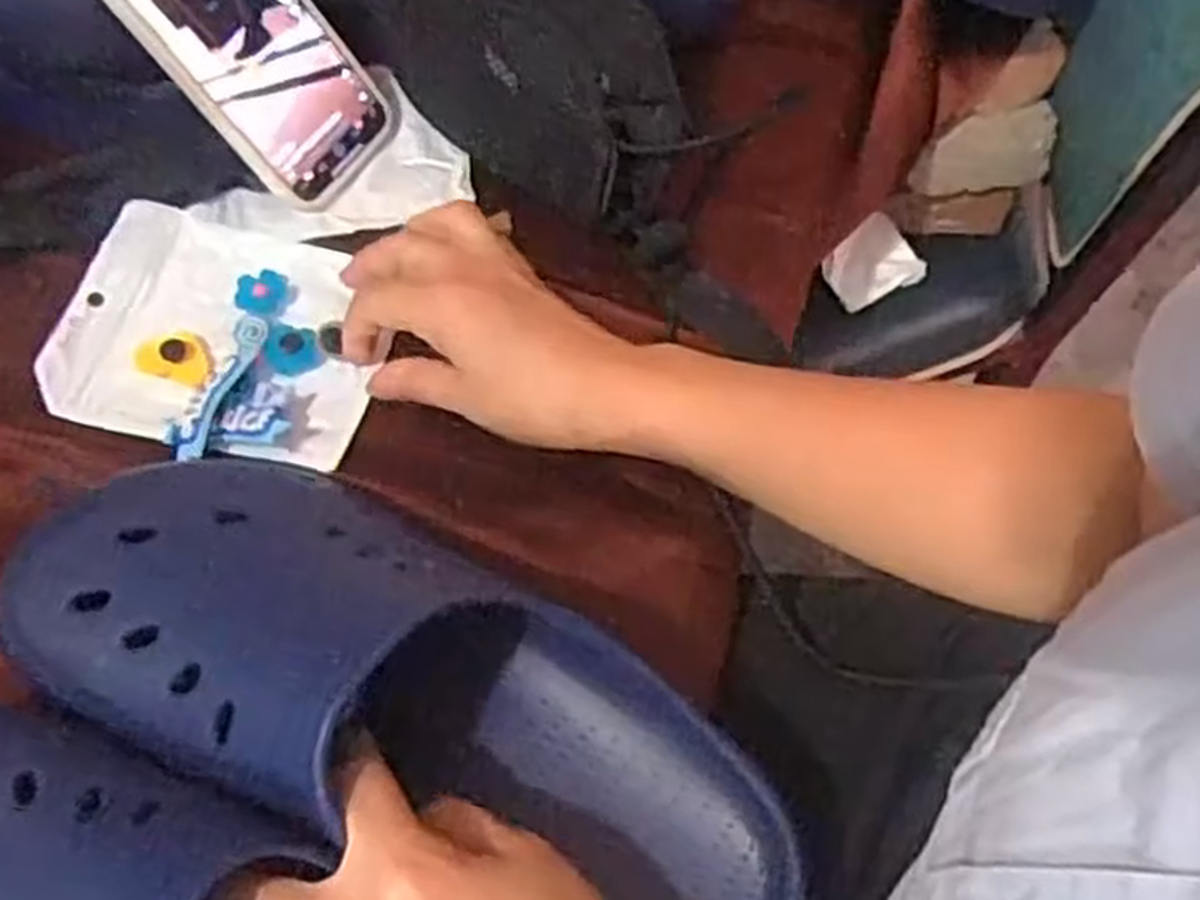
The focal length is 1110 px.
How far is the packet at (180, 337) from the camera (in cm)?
51.0
